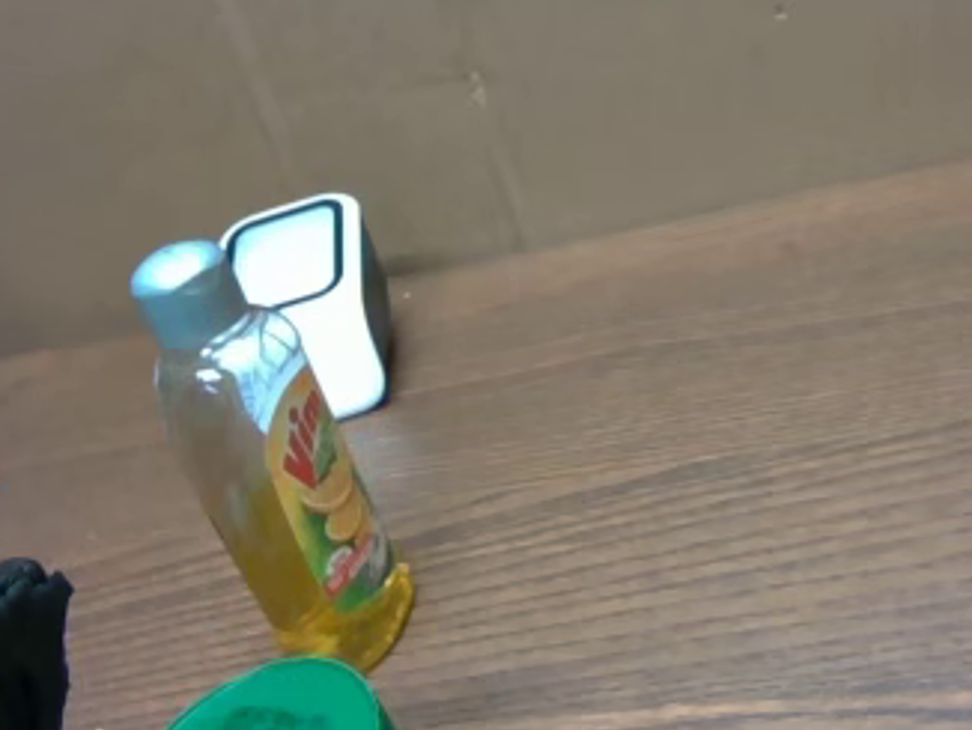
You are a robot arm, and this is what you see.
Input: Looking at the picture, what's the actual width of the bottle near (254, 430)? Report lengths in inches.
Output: Probably around 1.9 inches.
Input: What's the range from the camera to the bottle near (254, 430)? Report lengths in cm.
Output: About 31.5 centimeters.
